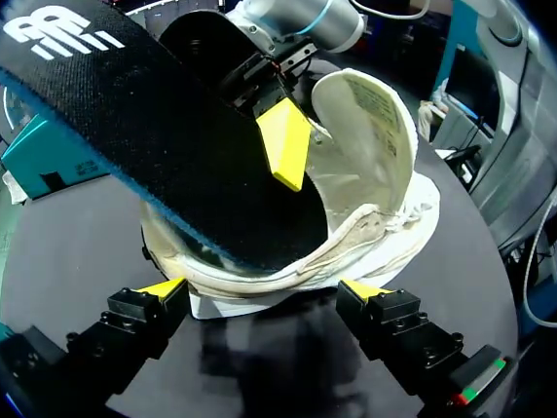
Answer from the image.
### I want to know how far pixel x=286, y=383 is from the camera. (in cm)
12.4 cm, roughly.

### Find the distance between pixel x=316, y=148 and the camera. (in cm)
Around 14.2 cm.

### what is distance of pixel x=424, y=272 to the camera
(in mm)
I'd estimate 184 mm.

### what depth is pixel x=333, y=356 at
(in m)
Around 0.139 m.

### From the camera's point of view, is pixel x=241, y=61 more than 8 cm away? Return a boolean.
true

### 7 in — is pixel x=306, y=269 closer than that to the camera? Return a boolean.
true

